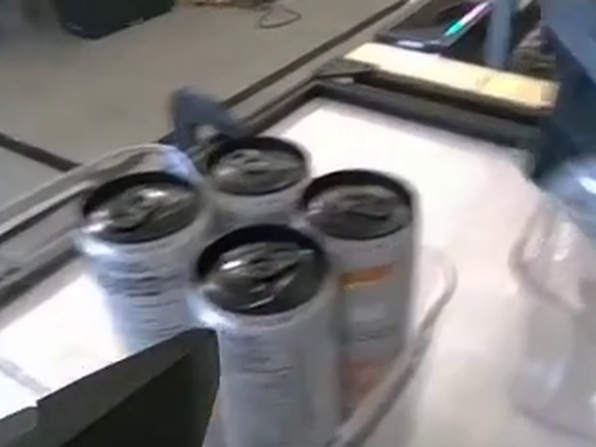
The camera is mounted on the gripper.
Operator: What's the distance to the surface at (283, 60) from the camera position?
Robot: Around 324.7 cm.
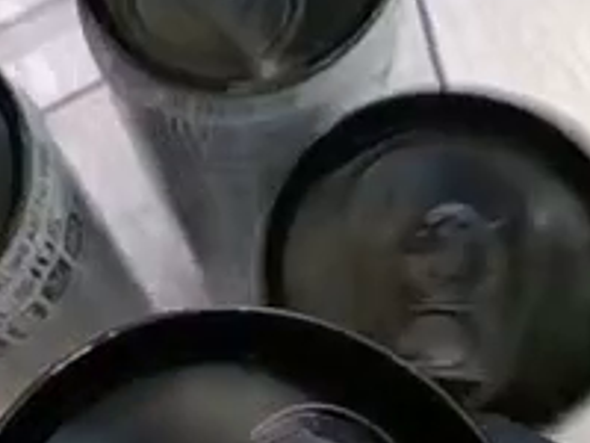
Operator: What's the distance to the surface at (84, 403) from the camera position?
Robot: Around 8.8 cm.
